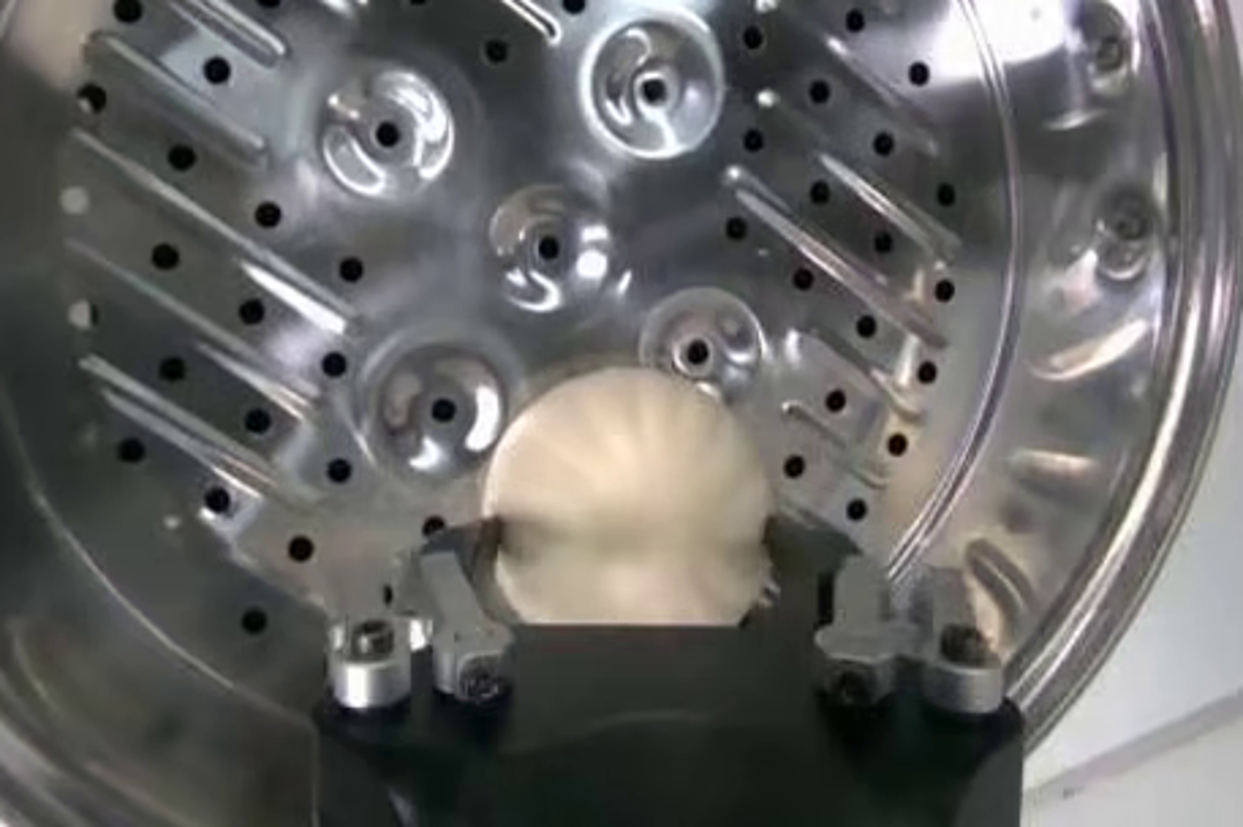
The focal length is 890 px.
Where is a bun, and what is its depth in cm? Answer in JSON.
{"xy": [621, 496], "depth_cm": 23.3}
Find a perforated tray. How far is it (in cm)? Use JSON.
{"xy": [531, 126], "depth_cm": 23.4}
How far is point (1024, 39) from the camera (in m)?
0.238
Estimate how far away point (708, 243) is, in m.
0.245
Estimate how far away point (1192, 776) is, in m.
0.435
